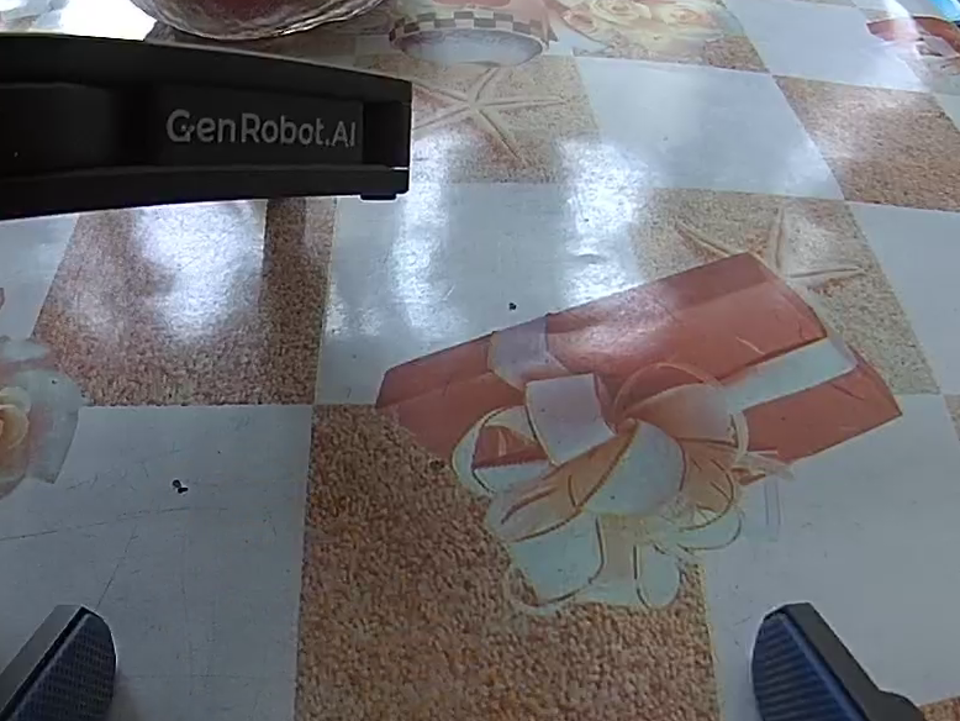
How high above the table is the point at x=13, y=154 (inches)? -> 3.0
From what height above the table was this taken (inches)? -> 4.6
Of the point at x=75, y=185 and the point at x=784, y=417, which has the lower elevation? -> point at x=784, y=417
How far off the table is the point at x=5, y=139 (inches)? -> 3.1
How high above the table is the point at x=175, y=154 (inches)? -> 2.5
